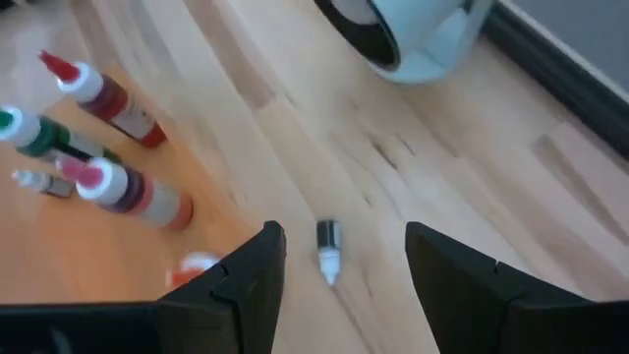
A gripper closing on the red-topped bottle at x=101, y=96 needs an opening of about 32 mm.
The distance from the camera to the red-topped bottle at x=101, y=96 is 254 mm.
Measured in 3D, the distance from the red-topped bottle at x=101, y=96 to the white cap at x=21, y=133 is 63 mm.
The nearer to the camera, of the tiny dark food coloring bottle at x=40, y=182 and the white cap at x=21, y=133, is the white cap.
